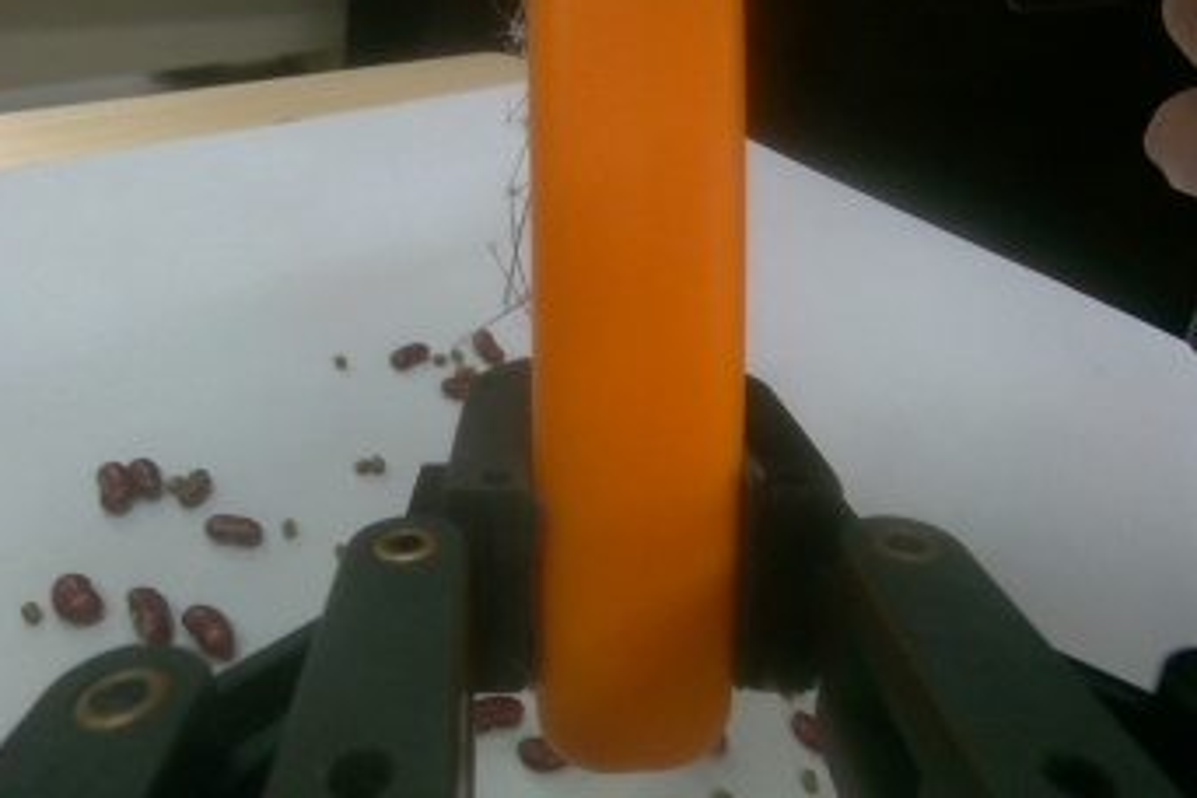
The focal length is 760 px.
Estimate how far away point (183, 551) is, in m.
0.201
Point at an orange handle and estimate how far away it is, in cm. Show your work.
Position in the image: (638, 309)
Edge pixels: (533, 364), (743, 364)
Apparent size = 743 - 533 = 210 px
Actual size: about 2.1 cm
Distance = focal length * actual size / apparent size = 760 * 2.1 / 210 = 7.6 cm
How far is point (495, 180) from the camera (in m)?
0.404
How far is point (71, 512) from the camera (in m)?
0.203
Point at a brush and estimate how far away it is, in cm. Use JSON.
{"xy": [638, 376], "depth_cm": 7.5}
